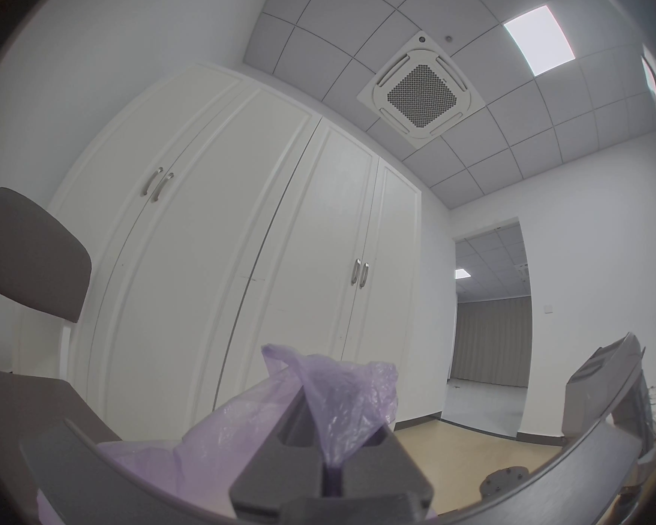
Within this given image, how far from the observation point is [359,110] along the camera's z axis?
1762 mm

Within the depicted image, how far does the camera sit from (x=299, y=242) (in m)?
0.68

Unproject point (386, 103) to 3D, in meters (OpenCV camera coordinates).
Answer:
(0.572, -1.582, 1.573)

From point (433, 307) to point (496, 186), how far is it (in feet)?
6.10

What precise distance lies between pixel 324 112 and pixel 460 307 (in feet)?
22.79

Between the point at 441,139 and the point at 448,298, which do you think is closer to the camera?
the point at 441,139

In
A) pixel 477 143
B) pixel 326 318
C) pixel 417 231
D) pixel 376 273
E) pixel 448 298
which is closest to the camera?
pixel 326 318

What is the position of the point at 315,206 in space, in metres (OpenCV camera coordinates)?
(-0.050, -0.219, 0.748)

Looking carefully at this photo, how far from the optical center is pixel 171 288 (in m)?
0.45

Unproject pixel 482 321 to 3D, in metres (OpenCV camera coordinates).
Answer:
(5.087, 1.887, 5.155)

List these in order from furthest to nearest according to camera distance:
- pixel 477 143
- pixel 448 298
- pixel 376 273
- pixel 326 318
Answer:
pixel 448 298
pixel 477 143
pixel 376 273
pixel 326 318

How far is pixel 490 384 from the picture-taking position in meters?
4.24

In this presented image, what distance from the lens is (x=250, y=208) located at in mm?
616

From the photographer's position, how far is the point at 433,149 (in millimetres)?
1907

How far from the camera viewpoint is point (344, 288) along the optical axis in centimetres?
74.2

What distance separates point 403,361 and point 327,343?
1.433 feet

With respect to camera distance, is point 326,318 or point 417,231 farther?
point 417,231

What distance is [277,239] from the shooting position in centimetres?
64.5

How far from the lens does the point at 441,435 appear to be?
4.120 ft

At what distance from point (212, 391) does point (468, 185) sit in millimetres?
3150

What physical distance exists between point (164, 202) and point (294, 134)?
0.60 metres

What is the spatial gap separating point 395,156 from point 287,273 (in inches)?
89.66
